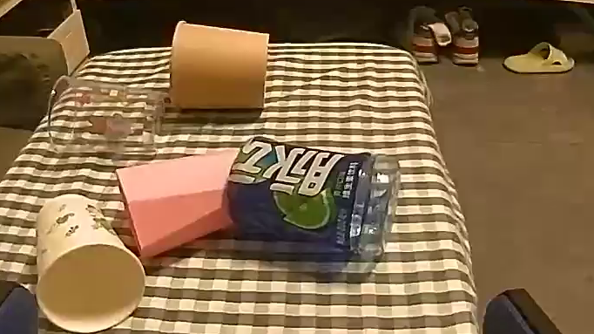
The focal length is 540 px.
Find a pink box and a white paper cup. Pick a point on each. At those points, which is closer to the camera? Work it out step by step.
Pink box: at (173, 199), depth ≈ 36.2 cm
White paper cup: at (91, 281), depth ≈ 31.7 cm
Depths: 31.7 < 36.2
Closer: white paper cup
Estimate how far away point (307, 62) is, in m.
0.607
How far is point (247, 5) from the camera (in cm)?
183.8
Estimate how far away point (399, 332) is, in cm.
31.6
